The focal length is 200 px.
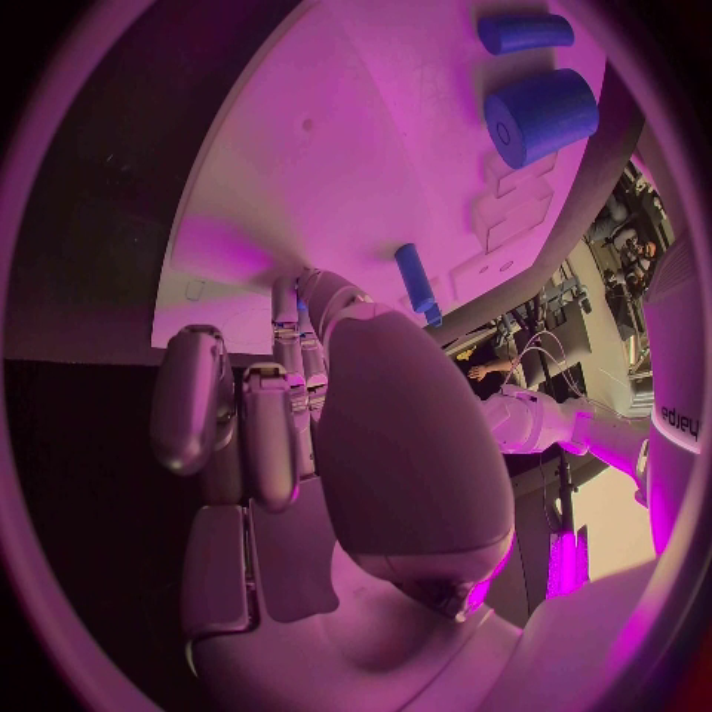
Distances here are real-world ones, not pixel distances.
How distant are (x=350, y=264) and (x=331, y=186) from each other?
63 millimetres

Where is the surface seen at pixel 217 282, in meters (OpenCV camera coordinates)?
(-0.089, -0.039, 0.113)

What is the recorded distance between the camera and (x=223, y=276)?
0.11m

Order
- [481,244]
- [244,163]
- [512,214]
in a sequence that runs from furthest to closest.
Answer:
[481,244], [512,214], [244,163]

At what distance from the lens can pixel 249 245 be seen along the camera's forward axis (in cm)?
10.1

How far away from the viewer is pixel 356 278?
166 mm

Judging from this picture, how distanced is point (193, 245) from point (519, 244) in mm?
309

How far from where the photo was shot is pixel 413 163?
0.282ft

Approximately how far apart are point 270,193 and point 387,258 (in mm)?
103

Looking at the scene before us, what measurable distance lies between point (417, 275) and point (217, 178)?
0.390 ft

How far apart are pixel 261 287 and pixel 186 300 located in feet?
0.19

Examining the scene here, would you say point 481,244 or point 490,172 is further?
point 481,244

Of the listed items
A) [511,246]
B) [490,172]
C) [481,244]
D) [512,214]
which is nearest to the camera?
[490,172]

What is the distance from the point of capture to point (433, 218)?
0.13 metres

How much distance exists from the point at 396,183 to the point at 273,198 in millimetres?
67

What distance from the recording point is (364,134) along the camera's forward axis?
2.69 inches

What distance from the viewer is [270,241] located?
10.4 centimetres

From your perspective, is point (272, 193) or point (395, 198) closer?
point (272, 193)

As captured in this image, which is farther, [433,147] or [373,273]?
[373,273]

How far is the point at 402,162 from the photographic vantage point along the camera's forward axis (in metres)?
0.08

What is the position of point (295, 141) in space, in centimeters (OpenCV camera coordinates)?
(-2.3, -7.1, 6.3)

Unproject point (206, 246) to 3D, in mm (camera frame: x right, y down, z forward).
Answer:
(-79, -48, 87)

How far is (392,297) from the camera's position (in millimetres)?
218
